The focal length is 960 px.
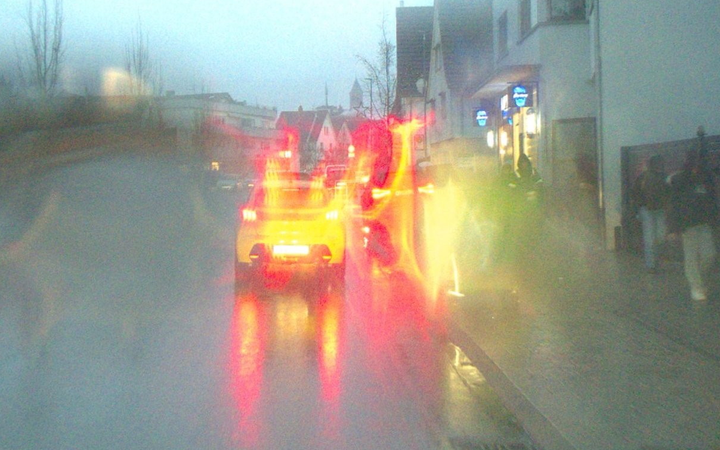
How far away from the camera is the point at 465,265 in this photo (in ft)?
35.5

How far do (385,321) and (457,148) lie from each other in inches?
1330

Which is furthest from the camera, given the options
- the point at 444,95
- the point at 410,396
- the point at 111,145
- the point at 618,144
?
the point at 111,145

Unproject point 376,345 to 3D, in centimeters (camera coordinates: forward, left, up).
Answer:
(906, -16, -107)

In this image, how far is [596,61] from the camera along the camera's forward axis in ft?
71.9

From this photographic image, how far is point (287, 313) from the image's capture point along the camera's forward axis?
14.1 m

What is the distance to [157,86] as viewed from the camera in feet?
124

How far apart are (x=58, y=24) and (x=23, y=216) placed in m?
6.40

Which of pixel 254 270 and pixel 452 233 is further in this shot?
pixel 254 270

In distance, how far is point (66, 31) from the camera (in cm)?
2403

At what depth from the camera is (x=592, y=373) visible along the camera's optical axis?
7.45m

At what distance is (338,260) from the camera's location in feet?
46.7

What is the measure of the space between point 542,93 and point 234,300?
1361 cm

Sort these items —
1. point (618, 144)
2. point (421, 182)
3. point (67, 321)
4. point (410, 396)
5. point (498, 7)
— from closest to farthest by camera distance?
point (410, 396) → point (67, 321) → point (618, 144) → point (421, 182) → point (498, 7)

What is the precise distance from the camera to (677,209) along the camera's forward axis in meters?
11.4

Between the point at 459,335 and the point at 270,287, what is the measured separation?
5.11 meters

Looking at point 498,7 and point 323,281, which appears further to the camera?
point 498,7

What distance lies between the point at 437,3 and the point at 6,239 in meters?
33.3

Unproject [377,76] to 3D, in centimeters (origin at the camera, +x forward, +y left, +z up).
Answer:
(3081, -58, 456)

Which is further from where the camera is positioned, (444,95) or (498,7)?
(444,95)

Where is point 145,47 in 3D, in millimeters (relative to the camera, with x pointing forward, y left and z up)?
(37947, 8561, 6759)

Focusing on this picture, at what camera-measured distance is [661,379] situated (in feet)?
23.6

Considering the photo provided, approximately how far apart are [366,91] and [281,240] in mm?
17218
